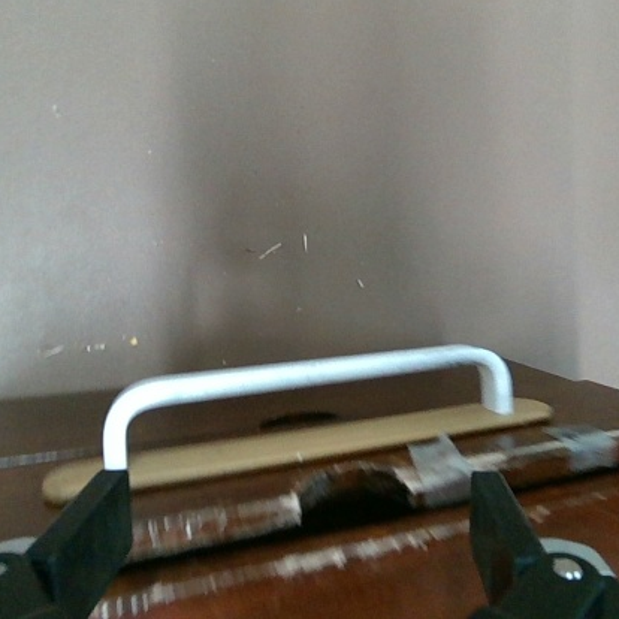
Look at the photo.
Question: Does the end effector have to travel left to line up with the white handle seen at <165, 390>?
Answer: yes

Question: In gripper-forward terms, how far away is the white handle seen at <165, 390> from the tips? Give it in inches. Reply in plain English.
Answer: The along-axis distance from the fingertips to the white handle seen at <165, 390> works out to 2.1 in.

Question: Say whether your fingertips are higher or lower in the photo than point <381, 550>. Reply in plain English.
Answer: In the photo, the fingertips appear higher than point <381, 550>.

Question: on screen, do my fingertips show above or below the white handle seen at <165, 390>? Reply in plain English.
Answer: In the photo, the fingertips are below the white handle seen at <165, 390>.

